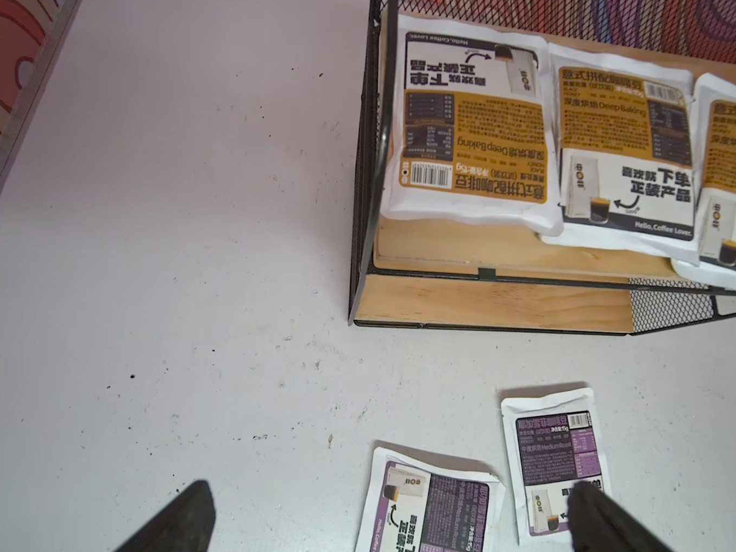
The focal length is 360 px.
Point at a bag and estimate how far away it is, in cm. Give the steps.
Pixel: (471, 169)
Opposite edges: (470, 223), (488, 28)
Size in pixels = √((488 − 470)² + (223 − 28)²) = 196 px
Physical size ≈ 11.3 cm
Depth = focal length × physical size / size in pixels = 360 × 11.3 / 196 = 20.8 cm
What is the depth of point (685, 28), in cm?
44.7
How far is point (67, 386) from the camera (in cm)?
30.2
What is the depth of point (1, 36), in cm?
36.5
